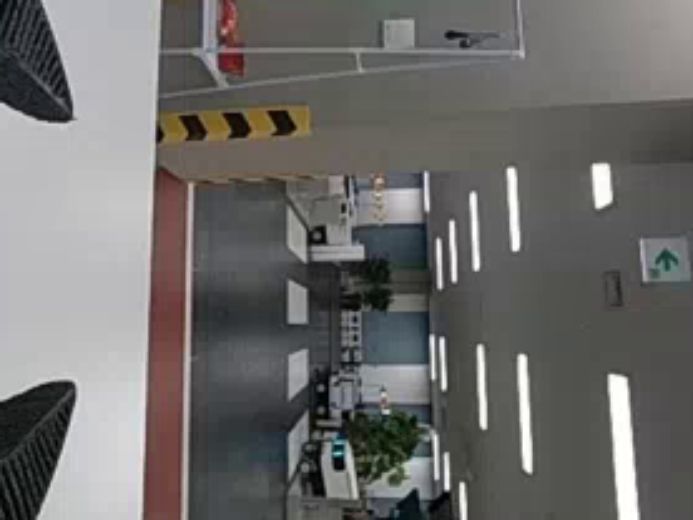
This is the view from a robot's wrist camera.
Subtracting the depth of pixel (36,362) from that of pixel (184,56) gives 186 centimetres.
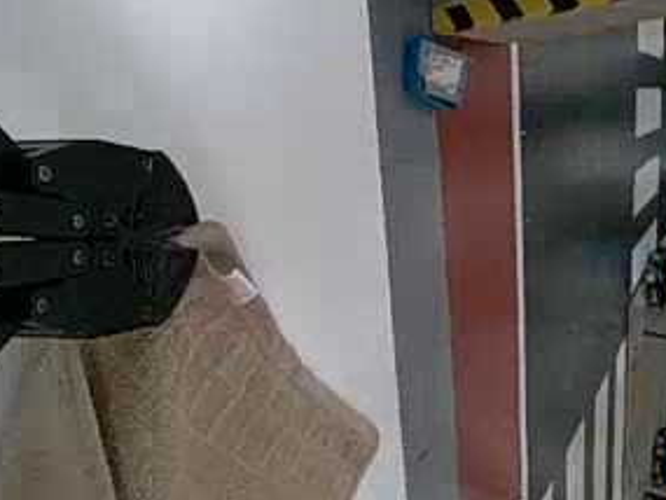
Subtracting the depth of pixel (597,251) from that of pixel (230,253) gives -424 centimetres.
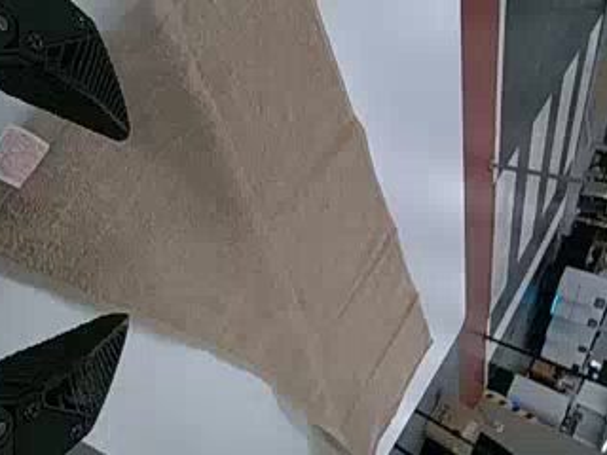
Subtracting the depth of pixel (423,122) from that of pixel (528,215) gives 492 centimetres.
